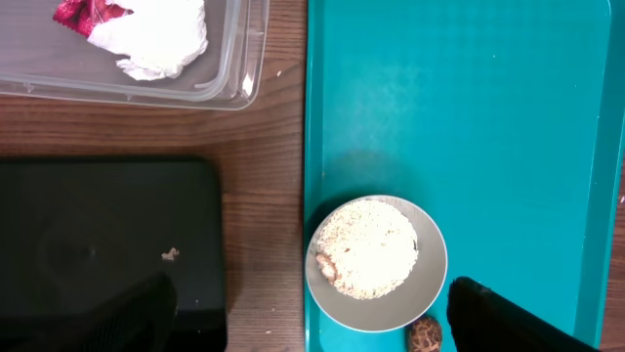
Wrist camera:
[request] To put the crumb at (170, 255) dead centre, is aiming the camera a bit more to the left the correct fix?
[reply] yes
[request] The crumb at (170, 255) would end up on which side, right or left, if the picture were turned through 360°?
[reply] left
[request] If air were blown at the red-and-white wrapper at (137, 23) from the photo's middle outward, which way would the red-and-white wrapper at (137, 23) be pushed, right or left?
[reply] left
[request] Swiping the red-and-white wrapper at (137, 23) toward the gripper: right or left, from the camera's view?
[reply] right
